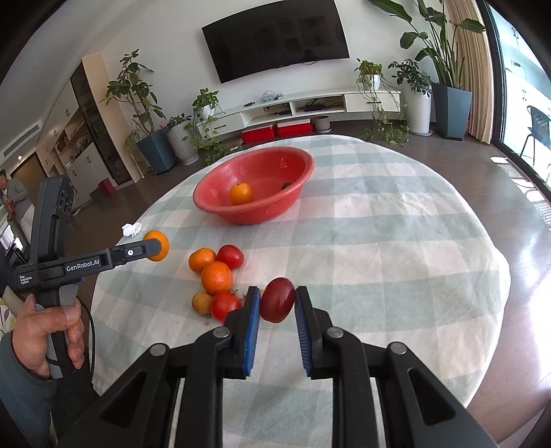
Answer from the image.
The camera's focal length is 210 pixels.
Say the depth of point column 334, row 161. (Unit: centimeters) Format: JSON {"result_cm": 40}
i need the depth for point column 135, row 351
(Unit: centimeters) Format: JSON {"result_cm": 19}
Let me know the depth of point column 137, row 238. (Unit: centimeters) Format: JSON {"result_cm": 38}
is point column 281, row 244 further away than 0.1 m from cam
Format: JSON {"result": true}
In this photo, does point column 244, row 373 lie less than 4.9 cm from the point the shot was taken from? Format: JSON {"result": false}
